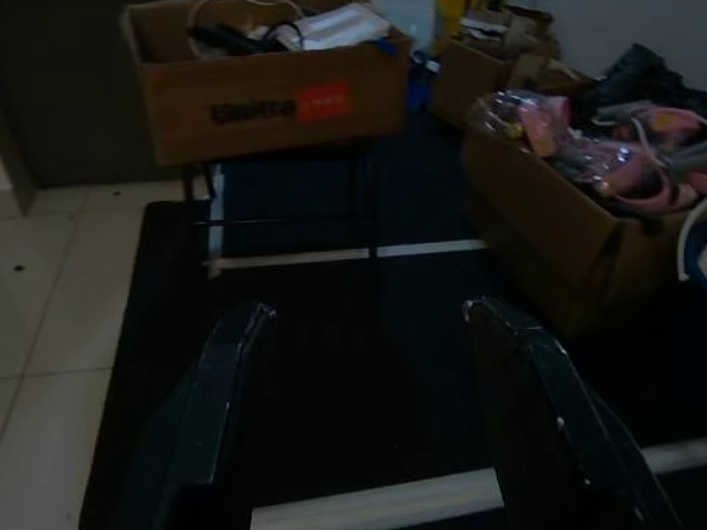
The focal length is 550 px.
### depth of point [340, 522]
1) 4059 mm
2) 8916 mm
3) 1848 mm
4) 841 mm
4) 841 mm

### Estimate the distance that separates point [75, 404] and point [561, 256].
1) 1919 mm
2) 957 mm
2) 957 mm

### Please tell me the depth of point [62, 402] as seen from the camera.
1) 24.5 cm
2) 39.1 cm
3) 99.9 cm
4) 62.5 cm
3) 99.9 cm

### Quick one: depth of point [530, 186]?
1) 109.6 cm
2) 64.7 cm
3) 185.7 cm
1) 109.6 cm

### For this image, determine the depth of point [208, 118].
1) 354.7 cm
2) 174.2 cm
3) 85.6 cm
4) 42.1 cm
3) 85.6 cm

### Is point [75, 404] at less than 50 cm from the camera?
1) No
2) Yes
1) No

